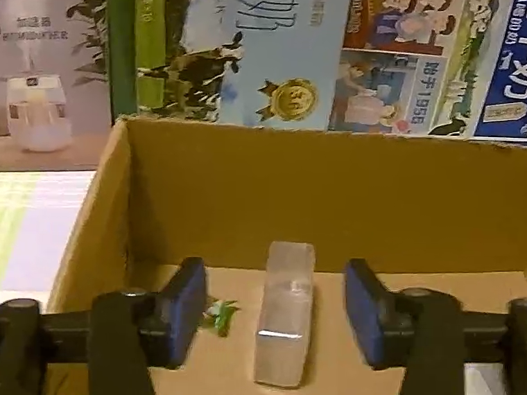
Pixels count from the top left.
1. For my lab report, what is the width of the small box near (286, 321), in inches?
1.2 inches.
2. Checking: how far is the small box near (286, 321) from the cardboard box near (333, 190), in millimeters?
98 millimeters.
